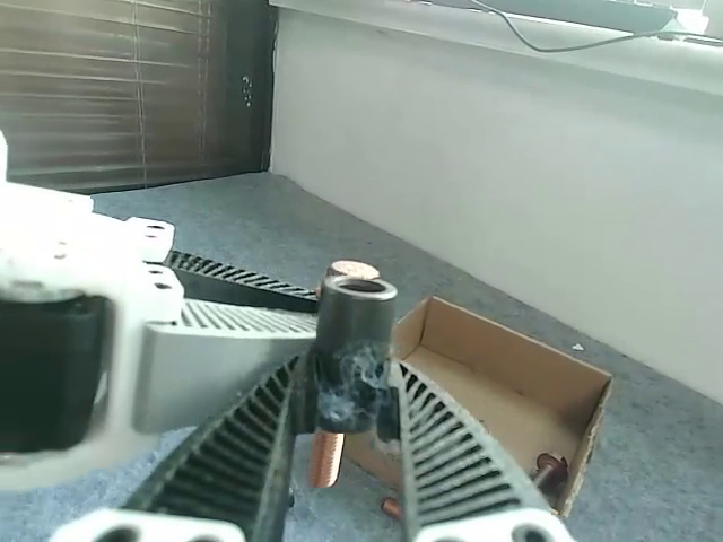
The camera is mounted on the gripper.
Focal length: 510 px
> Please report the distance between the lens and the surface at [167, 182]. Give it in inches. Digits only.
29.2
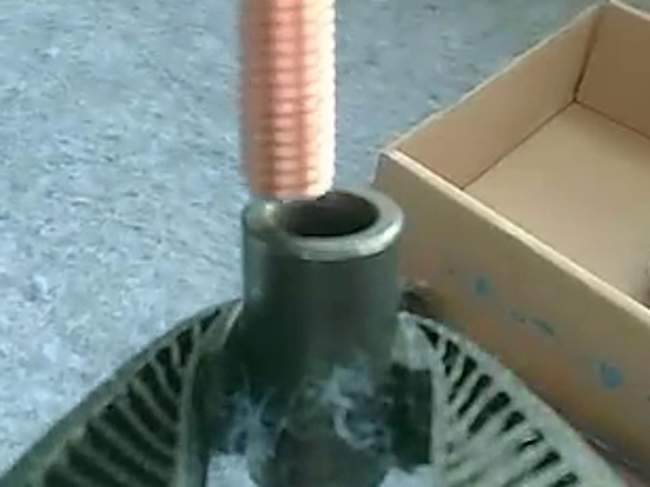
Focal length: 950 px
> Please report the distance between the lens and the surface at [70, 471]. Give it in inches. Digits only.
3.7
